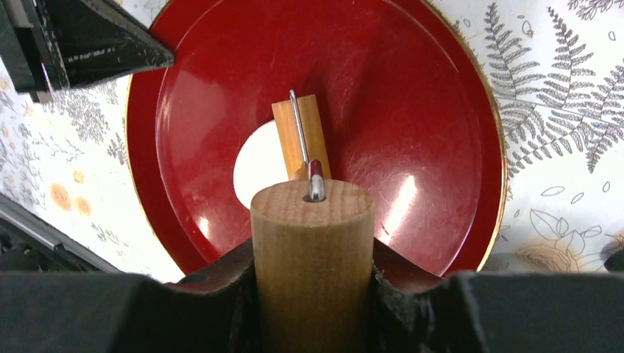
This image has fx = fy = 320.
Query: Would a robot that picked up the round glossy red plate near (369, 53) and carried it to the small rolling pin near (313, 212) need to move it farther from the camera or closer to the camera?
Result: Closer
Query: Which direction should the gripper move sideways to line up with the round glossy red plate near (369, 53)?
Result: Right
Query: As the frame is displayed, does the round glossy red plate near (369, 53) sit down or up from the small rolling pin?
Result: Up
